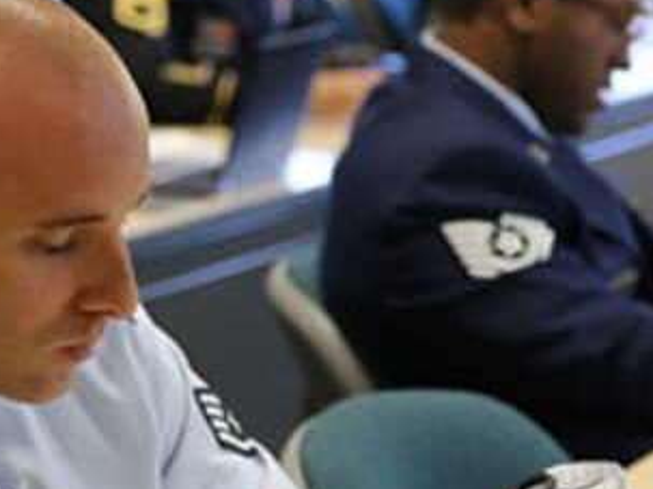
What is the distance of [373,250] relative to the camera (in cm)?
306

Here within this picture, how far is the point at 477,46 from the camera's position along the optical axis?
10.5 ft

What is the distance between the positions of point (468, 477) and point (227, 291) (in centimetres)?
158

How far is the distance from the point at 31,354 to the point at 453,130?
139cm

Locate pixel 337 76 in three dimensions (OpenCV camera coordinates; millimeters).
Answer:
(21, -319, 5320)

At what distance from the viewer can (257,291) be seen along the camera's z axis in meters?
4.19

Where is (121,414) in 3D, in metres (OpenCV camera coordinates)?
(-0.15, 0.12, 2.01)

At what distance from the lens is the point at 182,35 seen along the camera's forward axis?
17.8ft

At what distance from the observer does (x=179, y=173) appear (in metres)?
4.24

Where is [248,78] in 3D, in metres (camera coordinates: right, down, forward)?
(-0.12, -0.25, 4.19)

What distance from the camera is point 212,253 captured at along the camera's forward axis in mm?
4090

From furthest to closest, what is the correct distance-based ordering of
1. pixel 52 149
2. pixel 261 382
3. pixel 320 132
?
pixel 320 132
pixel 261 382
pixel 52 149

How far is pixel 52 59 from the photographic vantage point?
174cm

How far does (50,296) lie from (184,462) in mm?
374

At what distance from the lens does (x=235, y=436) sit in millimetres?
2131

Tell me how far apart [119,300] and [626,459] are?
58.9 inches

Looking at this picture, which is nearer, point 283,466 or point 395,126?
point 283,466

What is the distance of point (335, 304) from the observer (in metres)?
3.13

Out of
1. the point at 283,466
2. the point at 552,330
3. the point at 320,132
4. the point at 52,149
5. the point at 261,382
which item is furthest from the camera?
the point at 320,132

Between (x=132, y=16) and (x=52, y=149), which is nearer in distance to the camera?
(x=52, y=149)

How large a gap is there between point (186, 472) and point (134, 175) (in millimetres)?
381

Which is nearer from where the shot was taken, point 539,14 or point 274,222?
point 539,14

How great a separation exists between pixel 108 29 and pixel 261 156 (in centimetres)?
97
